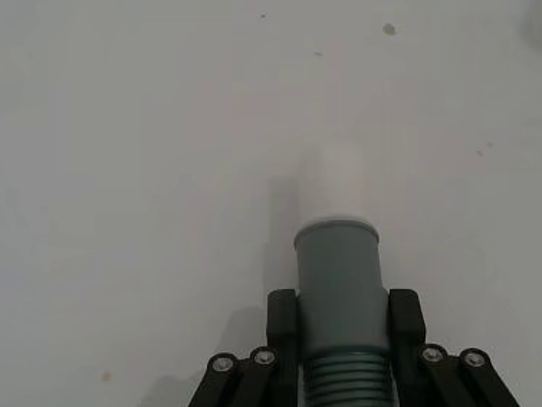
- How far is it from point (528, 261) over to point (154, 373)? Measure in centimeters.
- About 12.0 centimeters
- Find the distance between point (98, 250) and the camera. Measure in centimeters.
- About 19.6 centimeters
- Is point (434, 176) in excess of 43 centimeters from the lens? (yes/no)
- No
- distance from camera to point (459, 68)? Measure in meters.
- About 0.216 meters
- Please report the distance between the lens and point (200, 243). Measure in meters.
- About 0.192 meters
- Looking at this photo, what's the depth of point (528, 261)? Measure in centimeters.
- About 17.0 centimeters
